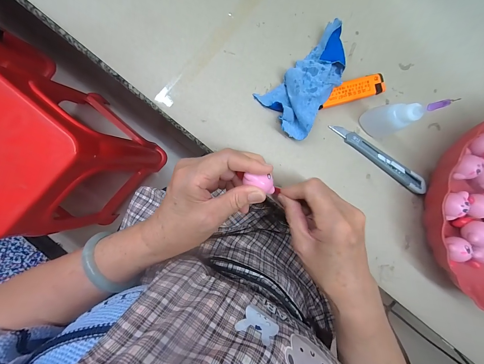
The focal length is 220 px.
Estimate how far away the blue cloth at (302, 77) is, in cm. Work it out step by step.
Opposite edges: (259, 103), (342, 24)
Physical span ≈ 12.6 cm
Apparent span = √((342 − 259)² + (103 − 24)²) = 115 px
Depth = focal length × physical span / apparent span = 220 × 12.6 / 115 = 24.1 cm
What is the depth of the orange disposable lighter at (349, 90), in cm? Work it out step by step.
Opposite edges: (320, 107), (385, 89)
Physical span ≈ 7.7 cm
Apparent span = √((385 − 320)² + (107 − 89)²) = 67 px
Depth = focal length × physical span / apparent span = 220 × 7.7 / 67 = 25.3 cm
